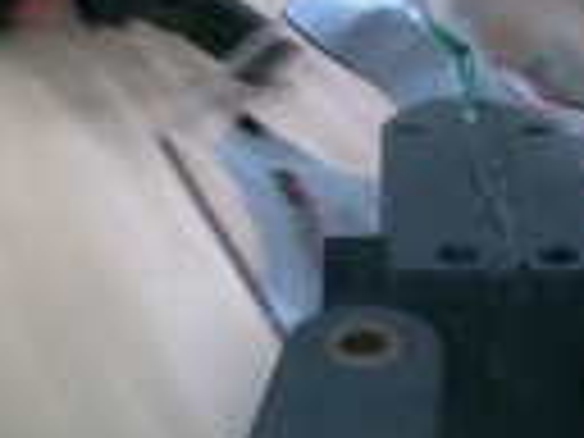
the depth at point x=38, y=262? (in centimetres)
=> ~32.7 centimetres
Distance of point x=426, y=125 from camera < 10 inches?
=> yes
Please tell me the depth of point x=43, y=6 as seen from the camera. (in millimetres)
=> ~412 millimetres
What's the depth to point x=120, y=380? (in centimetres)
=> ~29.1 centimetres
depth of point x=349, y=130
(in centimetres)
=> ~35.9 centimetres
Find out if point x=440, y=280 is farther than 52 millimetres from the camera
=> yes
